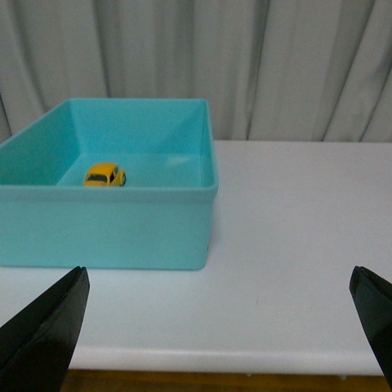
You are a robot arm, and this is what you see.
the yellow beetle toy at x=105, y=175 L-R distance from jaws (mm) = left by 125
jaw tip to the turquoise bin at x=100, y=234 distance (mm) = 242
fingertip approach offset of the yellow beetle toy at x=105, y=175 (mm) = 351
